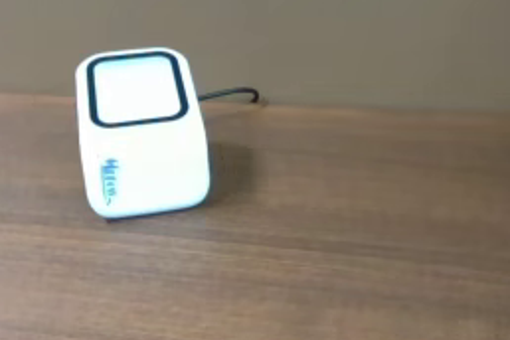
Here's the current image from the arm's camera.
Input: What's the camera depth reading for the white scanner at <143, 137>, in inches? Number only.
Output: 18.2
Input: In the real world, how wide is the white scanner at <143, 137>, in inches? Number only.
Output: 3.5
